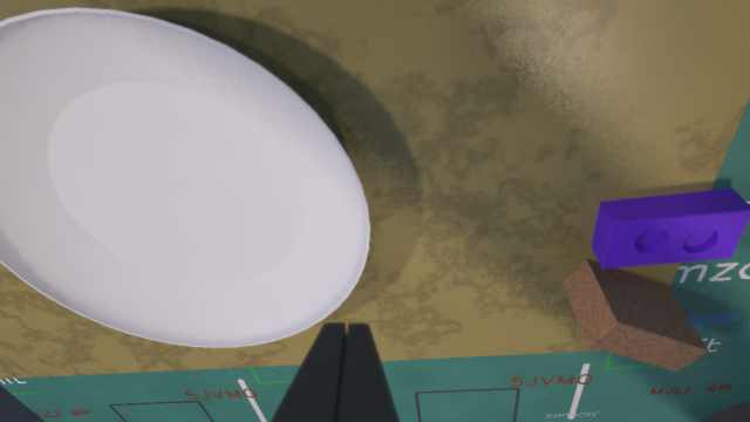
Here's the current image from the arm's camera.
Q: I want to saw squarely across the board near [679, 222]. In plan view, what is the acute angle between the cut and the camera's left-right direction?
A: 79°
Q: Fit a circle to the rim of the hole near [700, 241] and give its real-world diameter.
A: 0.02 metres
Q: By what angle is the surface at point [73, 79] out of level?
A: 21°
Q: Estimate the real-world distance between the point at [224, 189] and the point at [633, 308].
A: 0.24 metres
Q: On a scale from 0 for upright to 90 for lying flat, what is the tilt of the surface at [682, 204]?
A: 0°
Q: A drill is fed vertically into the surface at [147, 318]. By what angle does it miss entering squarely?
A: 36°
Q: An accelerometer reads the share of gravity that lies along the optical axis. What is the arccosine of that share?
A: 39°
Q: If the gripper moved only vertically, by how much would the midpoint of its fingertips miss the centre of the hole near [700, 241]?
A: 0.20 metres
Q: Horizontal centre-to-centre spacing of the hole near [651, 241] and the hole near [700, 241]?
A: 0.03 metres
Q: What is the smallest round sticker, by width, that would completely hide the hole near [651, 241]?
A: 0.02 metres
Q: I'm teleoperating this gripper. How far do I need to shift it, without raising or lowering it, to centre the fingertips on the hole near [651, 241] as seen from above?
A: 0.17 metres
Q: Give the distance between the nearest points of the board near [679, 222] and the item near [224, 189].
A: 0.13 metres
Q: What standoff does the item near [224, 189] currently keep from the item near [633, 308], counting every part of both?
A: 0.13 metres
